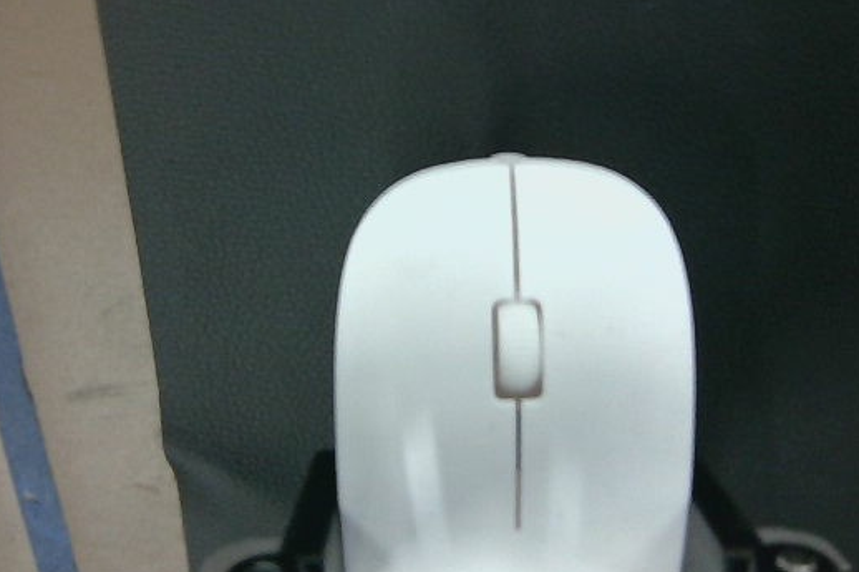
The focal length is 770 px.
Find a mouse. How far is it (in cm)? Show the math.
Location: (514, 407)
Endpoints: (335, 380), (693, 380)
Size in the image = 693 − 335 = 358 px
True size ≈ 6.0 cm
Depth = focal length × true size ÷ size in the image = 770 × 6.0 ÷ 358 = 12.9 cm
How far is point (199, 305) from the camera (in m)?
0.17
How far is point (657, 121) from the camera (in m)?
0.16
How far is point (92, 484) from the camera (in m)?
0.18
